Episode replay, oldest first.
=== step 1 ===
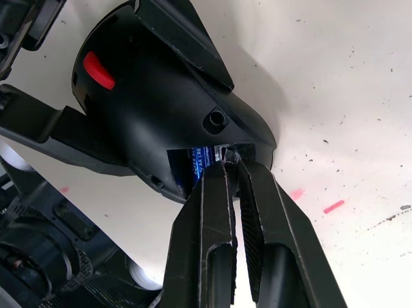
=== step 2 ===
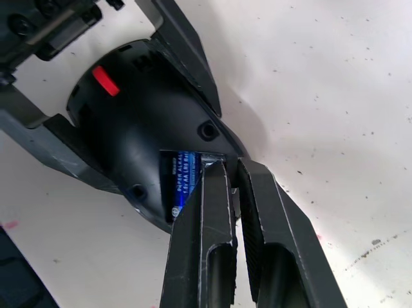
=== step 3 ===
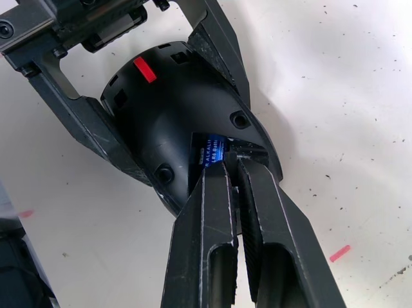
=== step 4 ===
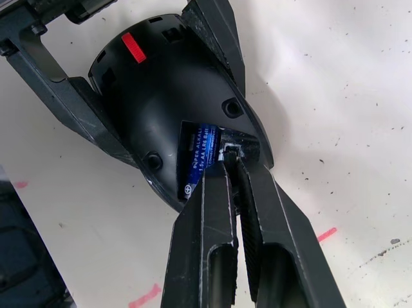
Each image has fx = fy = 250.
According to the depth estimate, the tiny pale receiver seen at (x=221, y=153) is 4.7 inches from the camera.
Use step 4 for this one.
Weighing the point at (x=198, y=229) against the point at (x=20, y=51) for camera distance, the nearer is the point at (x=198, y=229).
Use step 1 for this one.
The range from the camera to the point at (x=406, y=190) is 4.8 inches.
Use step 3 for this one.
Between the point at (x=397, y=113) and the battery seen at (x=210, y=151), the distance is 4.5 inches.
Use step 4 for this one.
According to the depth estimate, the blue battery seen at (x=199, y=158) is 4.8 inches from the camera.
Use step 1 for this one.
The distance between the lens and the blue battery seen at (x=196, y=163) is 4.9 inches.
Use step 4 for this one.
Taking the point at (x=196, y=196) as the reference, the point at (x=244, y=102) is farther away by 1.9 inches.
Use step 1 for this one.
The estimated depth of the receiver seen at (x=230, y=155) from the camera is 4.6 inches.
